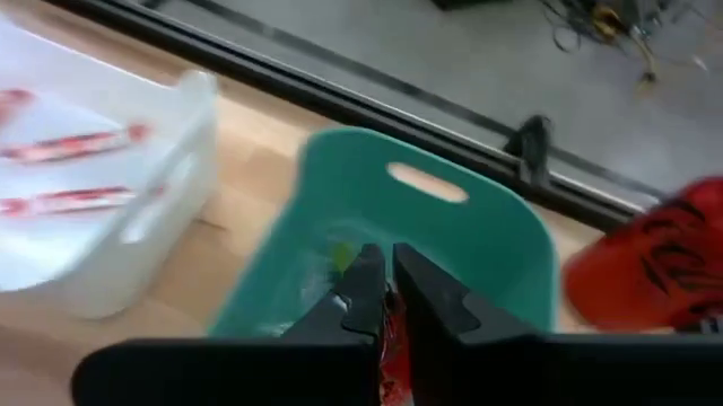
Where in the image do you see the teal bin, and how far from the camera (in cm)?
(475, 243), 22.8 cm

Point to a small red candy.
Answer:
[392, 338]

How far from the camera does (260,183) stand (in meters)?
0.27

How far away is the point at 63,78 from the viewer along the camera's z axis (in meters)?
0.25

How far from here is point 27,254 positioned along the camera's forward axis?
0.21 m

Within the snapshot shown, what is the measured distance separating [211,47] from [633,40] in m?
2.85

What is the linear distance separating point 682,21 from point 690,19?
0.10m

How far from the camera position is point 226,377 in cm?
3.5

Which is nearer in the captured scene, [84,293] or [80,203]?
[84,293]

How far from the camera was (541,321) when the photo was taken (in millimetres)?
172

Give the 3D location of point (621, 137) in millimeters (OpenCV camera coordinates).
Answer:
(1279, -311, 1774)

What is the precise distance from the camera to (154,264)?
212 mm

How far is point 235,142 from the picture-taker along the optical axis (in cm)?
28.4

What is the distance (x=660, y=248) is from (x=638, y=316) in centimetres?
5.0

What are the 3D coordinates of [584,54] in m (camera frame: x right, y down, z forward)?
(1.299, -0.844, 2.100)

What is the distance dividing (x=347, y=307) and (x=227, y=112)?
0.881 ft

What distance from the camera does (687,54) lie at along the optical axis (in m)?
2.31

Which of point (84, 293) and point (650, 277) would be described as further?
point (650, 277)

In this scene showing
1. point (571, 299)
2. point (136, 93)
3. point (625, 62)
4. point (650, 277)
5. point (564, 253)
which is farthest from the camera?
point (625, 62)
